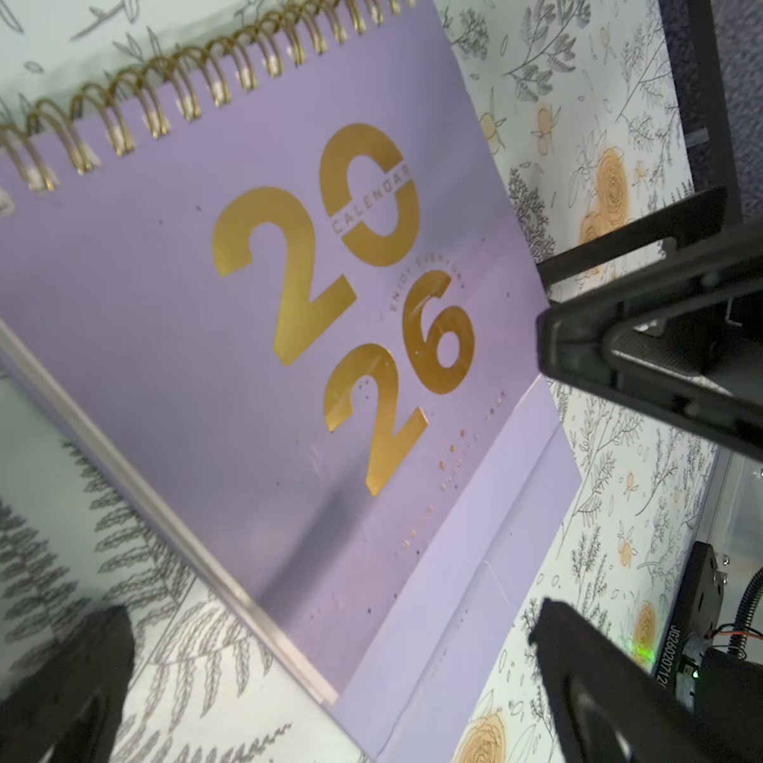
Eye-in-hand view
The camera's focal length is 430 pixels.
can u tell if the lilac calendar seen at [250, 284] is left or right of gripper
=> left
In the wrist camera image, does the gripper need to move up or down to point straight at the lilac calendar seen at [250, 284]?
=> up
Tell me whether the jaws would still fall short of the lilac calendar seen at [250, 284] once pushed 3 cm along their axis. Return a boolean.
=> True
